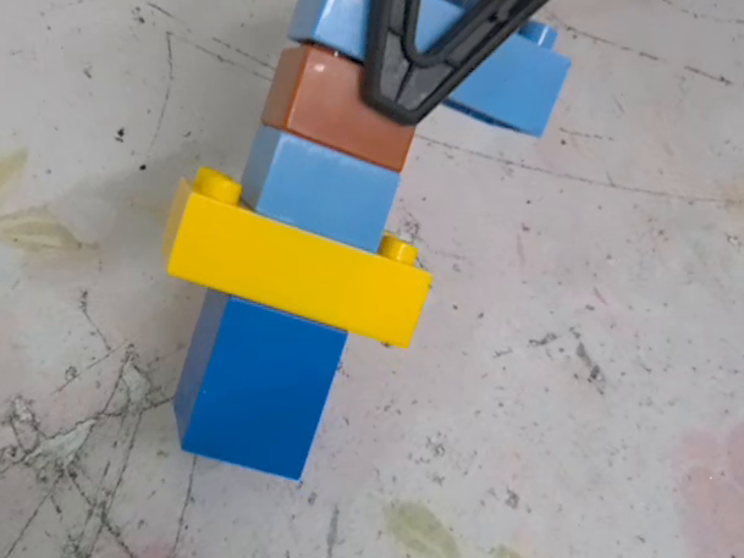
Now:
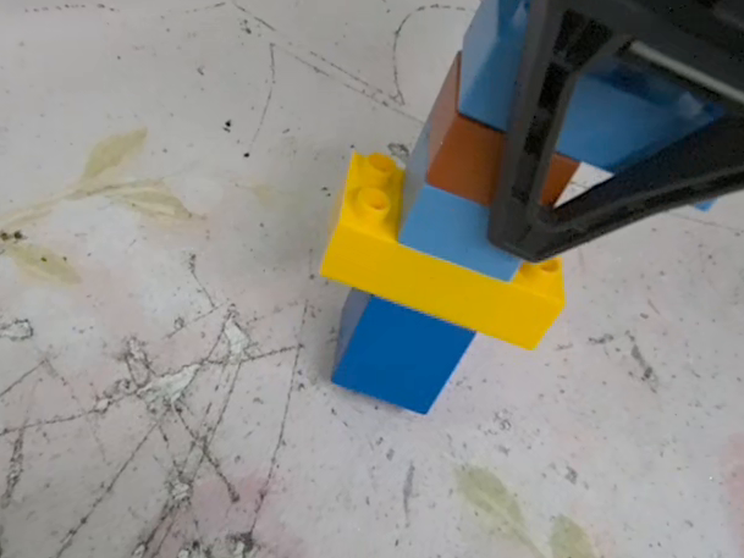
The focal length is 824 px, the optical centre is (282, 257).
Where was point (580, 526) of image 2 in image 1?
[523, 556]
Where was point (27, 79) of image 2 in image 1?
out of view
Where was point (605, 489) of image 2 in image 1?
[549, 510]
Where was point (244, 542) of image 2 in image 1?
out of view
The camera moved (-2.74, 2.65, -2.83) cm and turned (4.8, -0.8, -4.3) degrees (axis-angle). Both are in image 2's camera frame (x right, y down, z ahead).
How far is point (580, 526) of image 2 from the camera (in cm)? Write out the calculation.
Same point in image 1: (523, 556)
Lens distortion: small, but non-square pixels can throw off triangulation
Estimated depth ~ 25.6 cm
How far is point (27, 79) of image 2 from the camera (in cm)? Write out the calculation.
Same point in image 1: out of view, so can't triangulate
Estimated depth ~ 29.4 cm
